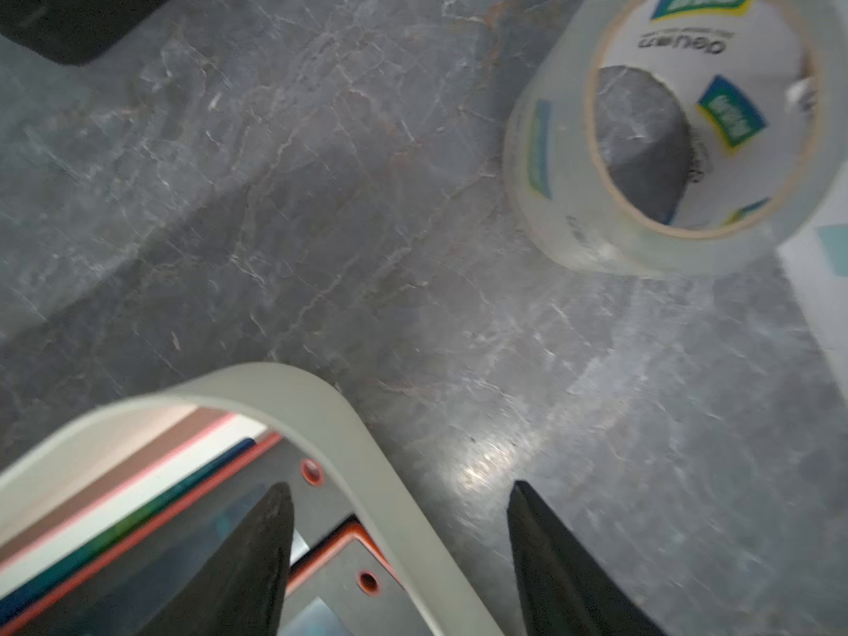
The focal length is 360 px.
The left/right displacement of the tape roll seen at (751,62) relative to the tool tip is 12.8 cm right.
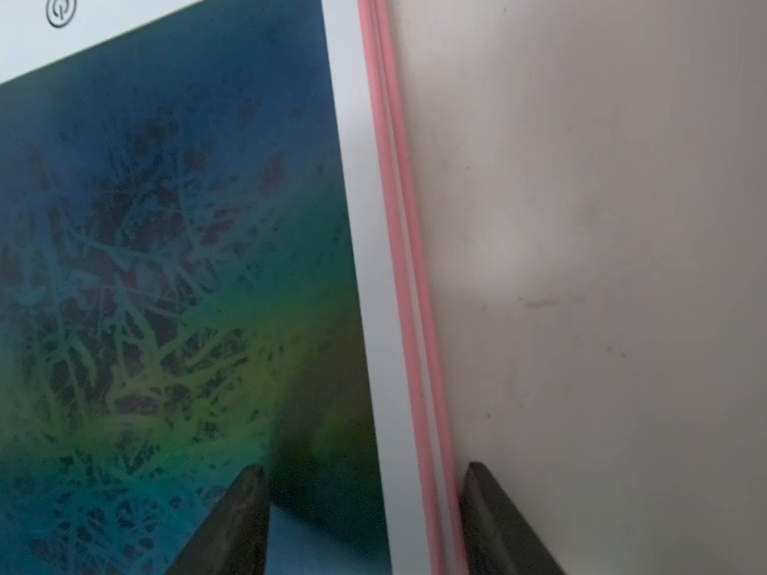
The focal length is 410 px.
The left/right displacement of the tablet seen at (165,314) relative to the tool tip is 5.3 cm left.
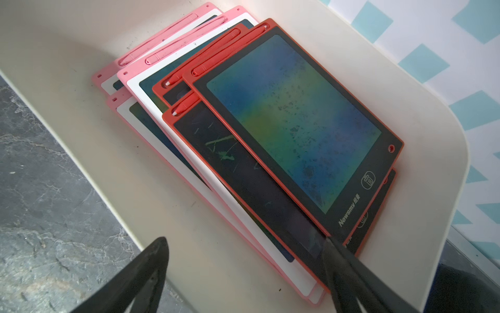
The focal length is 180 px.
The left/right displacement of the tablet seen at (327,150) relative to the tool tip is 8.2 cm right.
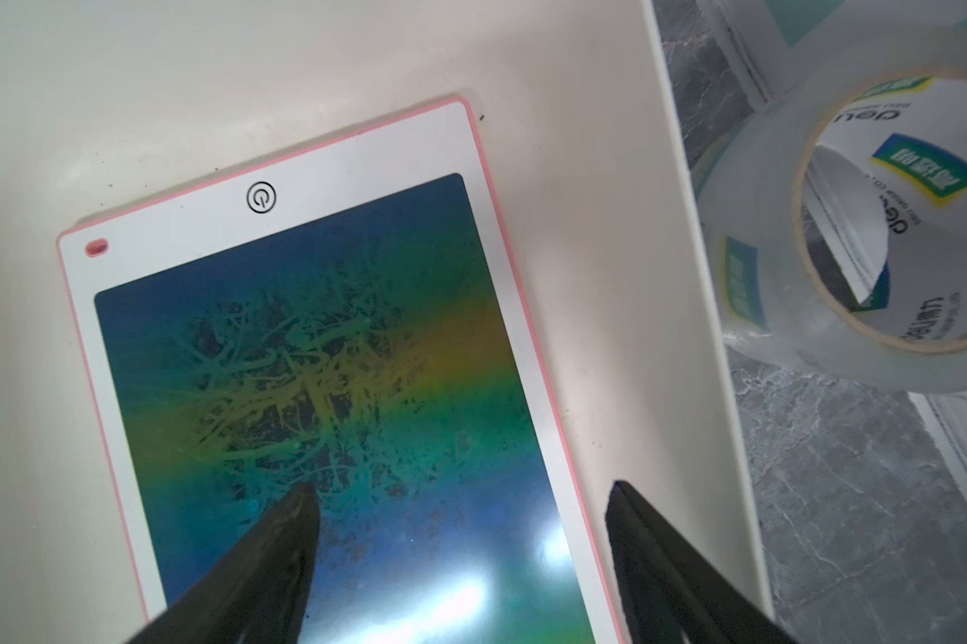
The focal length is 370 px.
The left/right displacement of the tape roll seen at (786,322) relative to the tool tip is 10.6 cm right.
